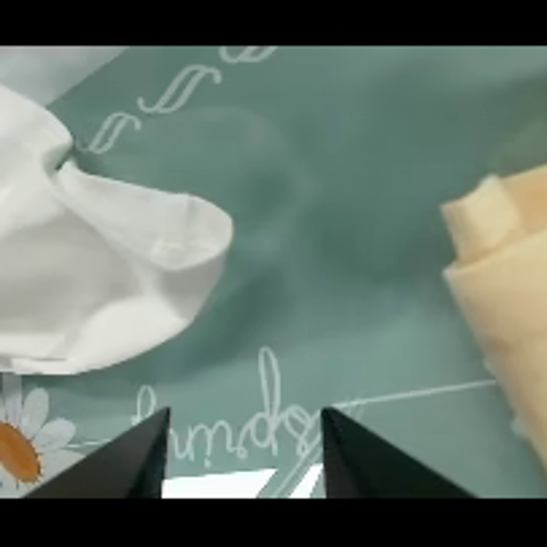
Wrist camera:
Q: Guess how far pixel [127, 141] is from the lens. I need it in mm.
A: 226 mm.
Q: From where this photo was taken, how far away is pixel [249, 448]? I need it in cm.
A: 25.5 cm.
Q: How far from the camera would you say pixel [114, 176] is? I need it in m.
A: 0.236 m.
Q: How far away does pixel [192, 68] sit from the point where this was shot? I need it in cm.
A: 20.3 cm.
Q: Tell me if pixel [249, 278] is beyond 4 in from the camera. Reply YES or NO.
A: YES.
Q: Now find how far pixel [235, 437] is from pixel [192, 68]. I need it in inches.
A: 5.8 in.
